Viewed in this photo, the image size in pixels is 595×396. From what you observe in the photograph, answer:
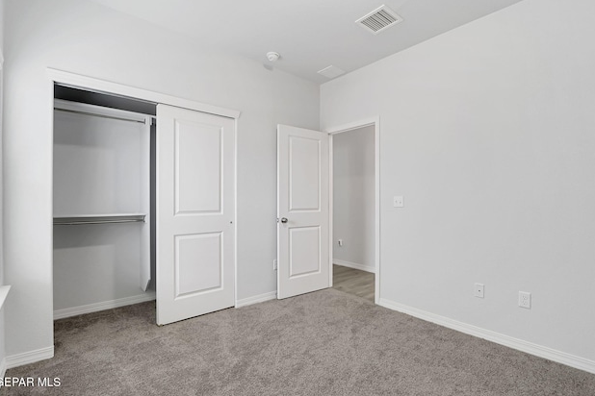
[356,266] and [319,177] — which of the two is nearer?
[319,177]

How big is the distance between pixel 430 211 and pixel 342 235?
2.66 metres

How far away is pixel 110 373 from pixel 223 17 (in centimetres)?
276

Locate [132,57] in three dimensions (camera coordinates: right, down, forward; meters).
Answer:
(-1.39, -1.18, 2.57)

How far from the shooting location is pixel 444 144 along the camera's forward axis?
9.03 feet

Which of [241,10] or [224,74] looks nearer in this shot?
[241,10]

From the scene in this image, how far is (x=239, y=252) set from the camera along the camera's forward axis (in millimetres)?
3232

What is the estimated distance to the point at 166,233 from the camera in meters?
2.76

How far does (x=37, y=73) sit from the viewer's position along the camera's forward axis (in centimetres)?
217

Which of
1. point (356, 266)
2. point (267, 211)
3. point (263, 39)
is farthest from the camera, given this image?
point (356, 266)

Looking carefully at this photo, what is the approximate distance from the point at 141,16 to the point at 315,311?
309 centimetres

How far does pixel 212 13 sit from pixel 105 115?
60.4 inches

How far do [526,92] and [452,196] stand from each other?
37.7 inches

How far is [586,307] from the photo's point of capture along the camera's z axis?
79.4 inches

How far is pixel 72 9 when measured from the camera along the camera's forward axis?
229cm

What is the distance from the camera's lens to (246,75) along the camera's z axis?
3.29 m

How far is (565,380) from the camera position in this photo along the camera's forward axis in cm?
190

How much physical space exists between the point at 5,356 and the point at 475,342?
3.34 metres

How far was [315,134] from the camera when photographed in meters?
3.75

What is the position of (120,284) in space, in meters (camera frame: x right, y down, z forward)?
(-1.87, 0.92, 3.26)

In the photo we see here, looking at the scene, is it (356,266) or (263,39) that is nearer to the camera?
(263,39)

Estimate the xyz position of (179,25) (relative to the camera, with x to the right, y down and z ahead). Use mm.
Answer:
(-1032, -1514, 2672)

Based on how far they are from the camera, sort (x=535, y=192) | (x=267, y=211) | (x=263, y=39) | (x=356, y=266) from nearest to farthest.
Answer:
(x=535, y=192)
(x=263, y=39)
(x=267, y=211)
(x=356, y=266)
